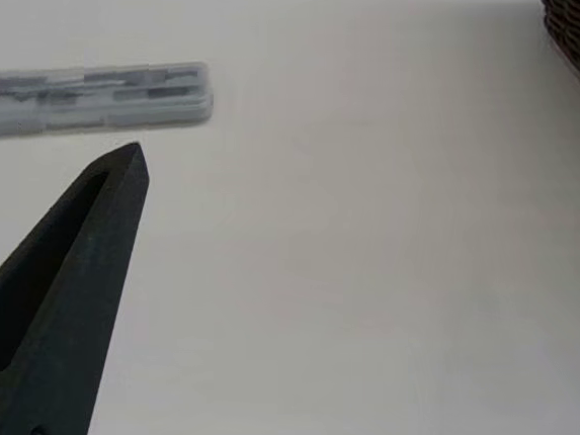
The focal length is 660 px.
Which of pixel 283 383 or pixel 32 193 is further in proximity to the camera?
pixel 32 193

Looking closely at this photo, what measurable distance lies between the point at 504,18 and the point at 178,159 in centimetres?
23.6

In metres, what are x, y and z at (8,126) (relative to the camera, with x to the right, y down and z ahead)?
(-0.131, -0.043, 0.318)

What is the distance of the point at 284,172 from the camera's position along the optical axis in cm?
29.6

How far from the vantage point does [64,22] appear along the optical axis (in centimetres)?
40.0

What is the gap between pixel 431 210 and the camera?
27.6 cm

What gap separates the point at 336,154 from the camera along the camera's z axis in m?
0.304

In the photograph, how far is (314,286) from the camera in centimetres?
24.7

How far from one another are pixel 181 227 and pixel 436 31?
0.214 m

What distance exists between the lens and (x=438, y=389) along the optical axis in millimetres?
214

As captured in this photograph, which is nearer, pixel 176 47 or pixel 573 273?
pixel 573 273

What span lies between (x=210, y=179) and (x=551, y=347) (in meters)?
0.158

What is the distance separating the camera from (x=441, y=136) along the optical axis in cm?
31.4

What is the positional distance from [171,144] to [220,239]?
0.227ft

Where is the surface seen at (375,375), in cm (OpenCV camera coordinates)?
(2.9, 5.3, 21.9)

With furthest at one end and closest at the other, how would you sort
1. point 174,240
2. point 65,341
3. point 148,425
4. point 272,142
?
1. point 272,142
2. point 174,240
3. point 148,425
4. point 65,341

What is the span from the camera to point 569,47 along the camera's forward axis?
1.156 ft

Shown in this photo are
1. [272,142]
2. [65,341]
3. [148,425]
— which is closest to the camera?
[65,341]

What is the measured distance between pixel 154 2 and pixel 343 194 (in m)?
0.216

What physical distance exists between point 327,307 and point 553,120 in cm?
16.9

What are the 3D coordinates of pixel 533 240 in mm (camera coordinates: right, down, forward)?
(101, 9, 262)

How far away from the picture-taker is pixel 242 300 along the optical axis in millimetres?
243

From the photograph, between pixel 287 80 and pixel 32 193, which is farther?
pixel 287 80
